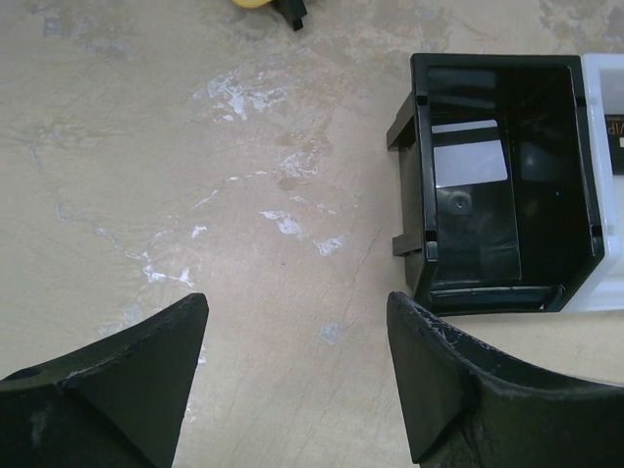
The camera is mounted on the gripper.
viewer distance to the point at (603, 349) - 31.2 cm
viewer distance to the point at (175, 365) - 11.2 cm
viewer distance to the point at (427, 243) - 23.6 cm
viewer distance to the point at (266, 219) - 31.2 cm
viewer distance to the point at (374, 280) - 31.0 cm
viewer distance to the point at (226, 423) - 29.1 cm
